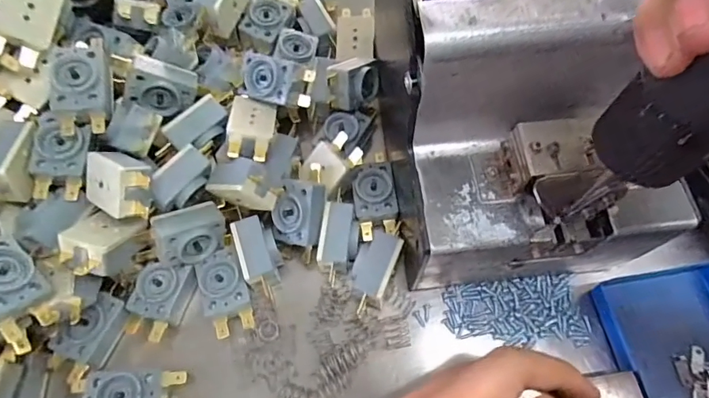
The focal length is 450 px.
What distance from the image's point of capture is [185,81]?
27.2cm

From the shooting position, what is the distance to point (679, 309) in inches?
10.24

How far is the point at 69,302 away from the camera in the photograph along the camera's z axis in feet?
0.731

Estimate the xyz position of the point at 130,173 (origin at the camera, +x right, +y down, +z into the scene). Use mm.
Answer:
(-108, -12, 219)

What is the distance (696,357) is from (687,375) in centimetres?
1.2

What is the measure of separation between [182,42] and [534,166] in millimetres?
219

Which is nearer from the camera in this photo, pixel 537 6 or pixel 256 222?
pixel 537 6

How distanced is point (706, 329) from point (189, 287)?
294 mm

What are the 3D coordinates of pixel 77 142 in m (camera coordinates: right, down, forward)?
(-0.149, -0.030, 0.244)

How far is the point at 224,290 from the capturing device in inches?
9.90

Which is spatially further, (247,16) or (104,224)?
(247,16)

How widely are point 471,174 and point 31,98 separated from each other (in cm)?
24.3

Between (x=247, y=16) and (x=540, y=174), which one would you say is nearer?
(x=540, y=174)

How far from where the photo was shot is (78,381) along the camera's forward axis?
0.241 m

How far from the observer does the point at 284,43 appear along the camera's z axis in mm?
299

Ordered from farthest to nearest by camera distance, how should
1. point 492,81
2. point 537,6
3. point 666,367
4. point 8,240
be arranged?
point 666,367 > point 8,240 > point 492,81 > point 537,6

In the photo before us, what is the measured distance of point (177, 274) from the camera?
257mm

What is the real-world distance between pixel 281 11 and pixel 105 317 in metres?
0.225

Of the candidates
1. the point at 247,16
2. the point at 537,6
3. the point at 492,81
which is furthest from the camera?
the point at 247,16

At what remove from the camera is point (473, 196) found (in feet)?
0.678

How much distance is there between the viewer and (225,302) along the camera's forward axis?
0.249m

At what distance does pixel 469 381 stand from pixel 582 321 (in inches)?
4.10

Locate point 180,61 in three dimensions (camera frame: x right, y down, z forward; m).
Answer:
(-0.106, -0.084, 0.276)
